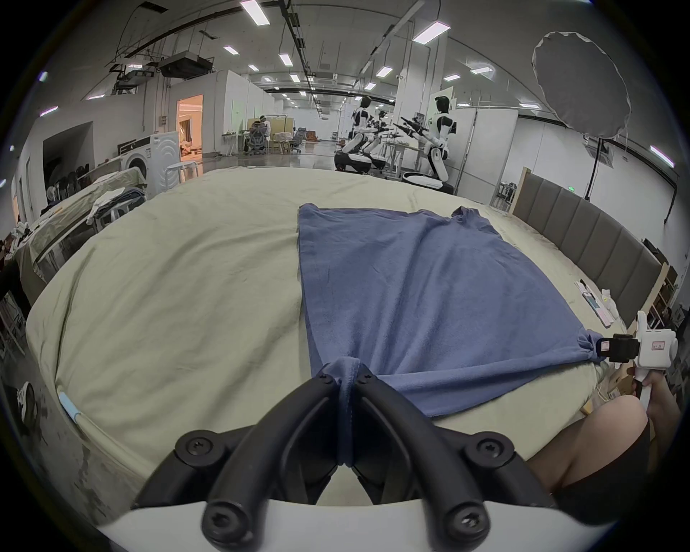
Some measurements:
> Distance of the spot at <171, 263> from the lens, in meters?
Maybe 0.231 m.
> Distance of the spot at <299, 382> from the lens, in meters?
Maybe 0.146 m.
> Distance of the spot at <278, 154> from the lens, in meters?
Maybe 5.608 m.
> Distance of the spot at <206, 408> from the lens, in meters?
Maybe 0.109 m.
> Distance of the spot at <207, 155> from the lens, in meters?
Maybe 5.094 m.
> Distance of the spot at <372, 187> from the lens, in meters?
Maybe 0.752 m.
